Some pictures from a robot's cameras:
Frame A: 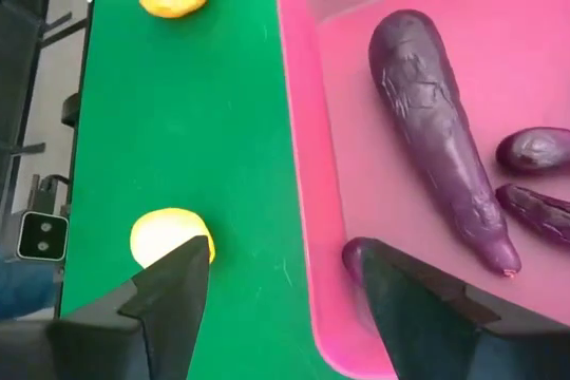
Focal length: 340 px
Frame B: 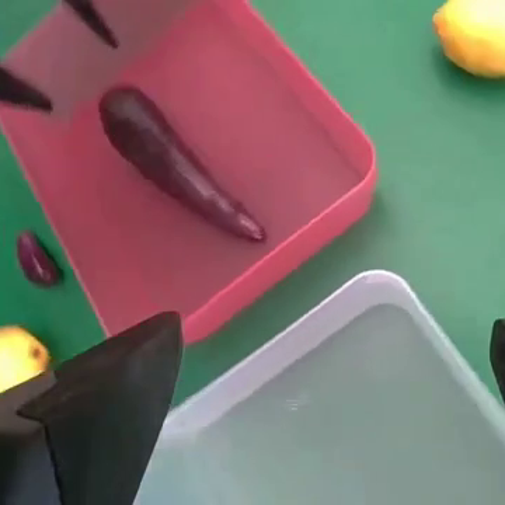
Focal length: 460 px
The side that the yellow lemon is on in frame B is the left.
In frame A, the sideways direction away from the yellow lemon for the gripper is right.
